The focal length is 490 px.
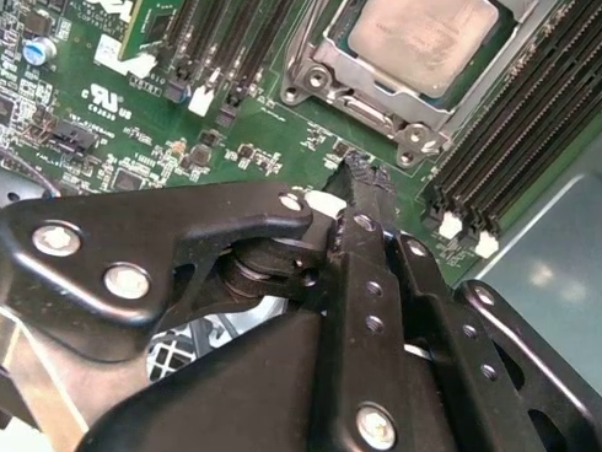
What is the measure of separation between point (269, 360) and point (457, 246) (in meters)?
0.179

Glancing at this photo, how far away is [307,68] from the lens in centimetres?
18.3

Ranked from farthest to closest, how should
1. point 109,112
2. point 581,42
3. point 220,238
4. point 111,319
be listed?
point 109,112
point 581,42
point 220,238
point 111,319

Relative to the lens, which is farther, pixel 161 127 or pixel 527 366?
pixel 161 127

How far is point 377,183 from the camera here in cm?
15.2

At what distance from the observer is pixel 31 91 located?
20.0 cm

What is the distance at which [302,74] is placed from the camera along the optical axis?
0.184m

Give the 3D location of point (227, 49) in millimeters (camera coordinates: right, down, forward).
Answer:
(-27, -66, 183)

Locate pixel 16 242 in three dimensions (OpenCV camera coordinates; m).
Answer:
(-0.038, 0.002, 0.066)

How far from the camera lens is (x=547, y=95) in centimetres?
18.7

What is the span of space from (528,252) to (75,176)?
20.4 cm

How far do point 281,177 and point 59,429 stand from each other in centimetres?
16.2

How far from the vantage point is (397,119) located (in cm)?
19.2

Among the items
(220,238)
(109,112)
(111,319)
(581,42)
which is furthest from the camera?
(109,112)

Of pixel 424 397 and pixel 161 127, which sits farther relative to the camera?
pixel 161 127

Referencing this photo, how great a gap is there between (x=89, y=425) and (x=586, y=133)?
8.17 inches

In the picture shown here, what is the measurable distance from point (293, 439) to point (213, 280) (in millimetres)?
51

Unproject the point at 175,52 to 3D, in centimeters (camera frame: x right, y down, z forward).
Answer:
(-4.6, -6.4, 18.1)

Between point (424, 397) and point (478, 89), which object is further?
point (478, 89)

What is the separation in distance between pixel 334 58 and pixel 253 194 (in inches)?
3.56

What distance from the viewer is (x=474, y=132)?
0.646 ft

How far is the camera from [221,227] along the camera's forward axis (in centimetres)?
9.4

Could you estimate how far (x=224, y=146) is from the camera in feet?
0.687
